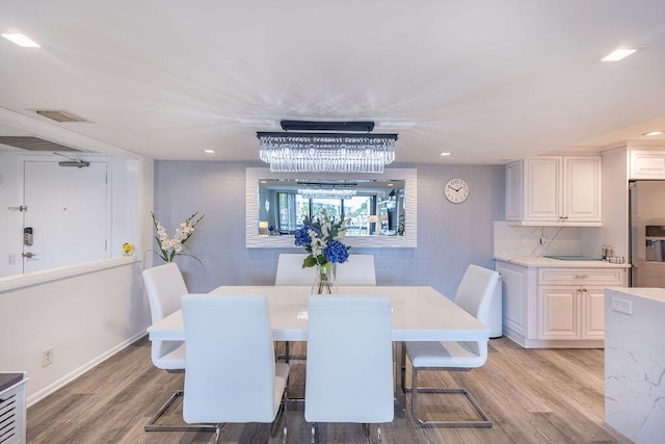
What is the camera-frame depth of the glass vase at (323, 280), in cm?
230.9
